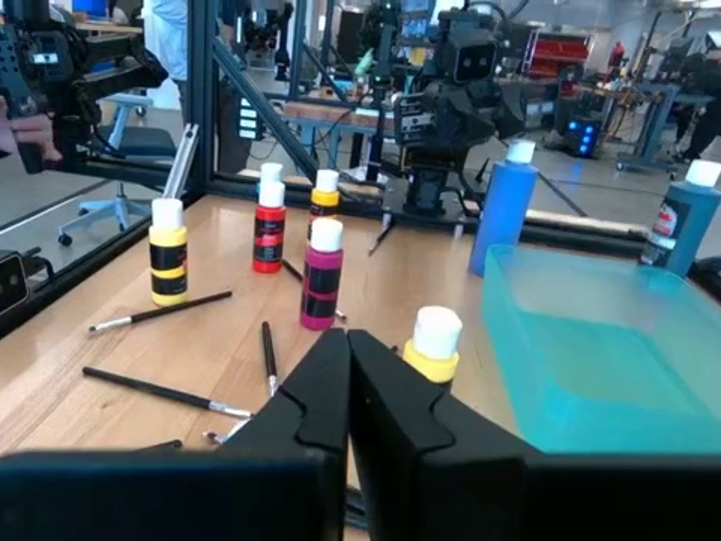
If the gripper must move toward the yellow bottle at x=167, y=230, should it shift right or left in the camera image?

left

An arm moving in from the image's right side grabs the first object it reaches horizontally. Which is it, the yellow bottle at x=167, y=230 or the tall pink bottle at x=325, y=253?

the tall pink bottle

